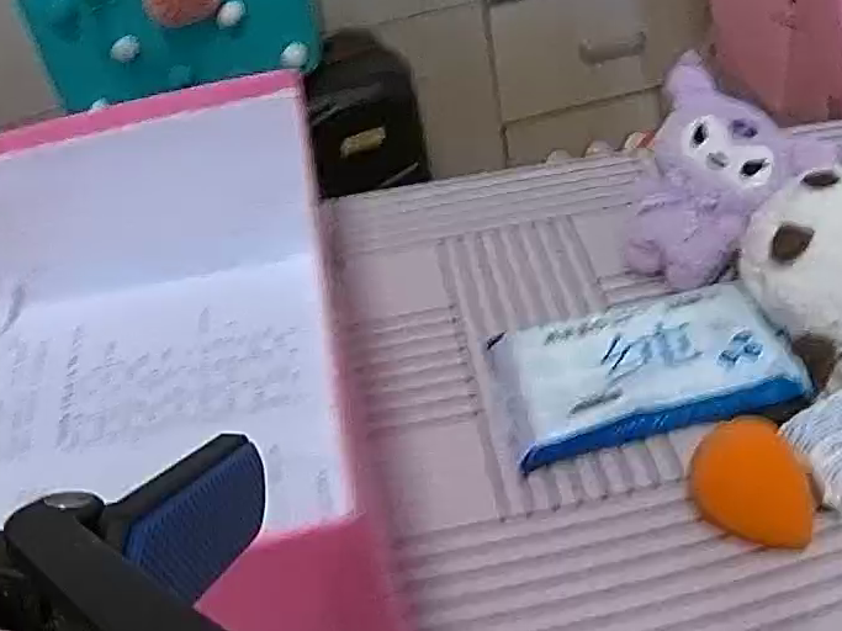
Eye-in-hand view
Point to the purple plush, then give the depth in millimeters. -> <698, 178>, 441 millimetres
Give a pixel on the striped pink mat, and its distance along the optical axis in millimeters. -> <538, 578>, 315 millimetres
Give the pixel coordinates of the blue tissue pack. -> <642, 375>
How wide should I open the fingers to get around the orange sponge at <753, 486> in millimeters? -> 47 millimetres
